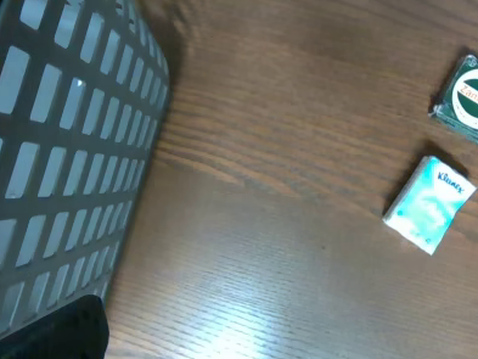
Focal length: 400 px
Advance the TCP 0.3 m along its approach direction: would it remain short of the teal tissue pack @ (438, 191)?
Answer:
No.
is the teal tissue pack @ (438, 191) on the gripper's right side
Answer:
Yes.
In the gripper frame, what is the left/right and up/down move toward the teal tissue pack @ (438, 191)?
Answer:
Right 0.127 m; down 0.090 m.
